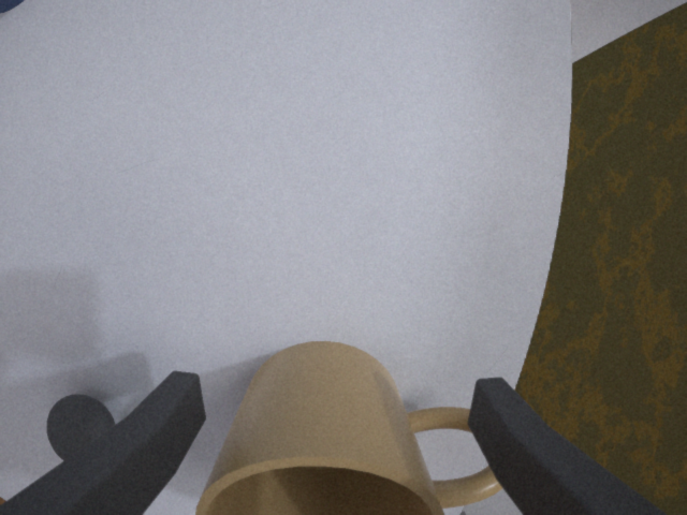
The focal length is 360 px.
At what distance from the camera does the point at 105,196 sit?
0.140 meters

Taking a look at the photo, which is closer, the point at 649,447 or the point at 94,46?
the point at 94,46

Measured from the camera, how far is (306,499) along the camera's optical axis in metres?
0.134

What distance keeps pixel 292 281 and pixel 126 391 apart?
109mm

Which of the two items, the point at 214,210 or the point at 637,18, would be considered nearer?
the point at 214,210

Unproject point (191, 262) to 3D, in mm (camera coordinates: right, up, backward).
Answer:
(-66, -2, -146)

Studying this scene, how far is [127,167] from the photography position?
0.456 feet

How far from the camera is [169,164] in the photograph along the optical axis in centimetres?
14.0

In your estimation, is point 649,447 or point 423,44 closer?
point 423,44

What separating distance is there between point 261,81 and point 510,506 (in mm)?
1856

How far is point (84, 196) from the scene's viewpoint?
0.140 metres

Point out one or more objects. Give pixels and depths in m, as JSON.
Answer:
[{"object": "ball", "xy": [76, 423], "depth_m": 0.122}, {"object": "mug", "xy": [337, 429], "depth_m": 0.086}]

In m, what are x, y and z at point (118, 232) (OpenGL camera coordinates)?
(-0.104, 0.012, -0.143)

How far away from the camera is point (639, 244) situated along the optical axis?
14.12 inches

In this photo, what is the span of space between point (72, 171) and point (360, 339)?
0.162 m

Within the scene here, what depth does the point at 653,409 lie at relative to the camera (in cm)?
27.8

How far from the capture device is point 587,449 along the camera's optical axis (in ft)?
1.198

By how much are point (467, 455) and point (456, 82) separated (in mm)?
186
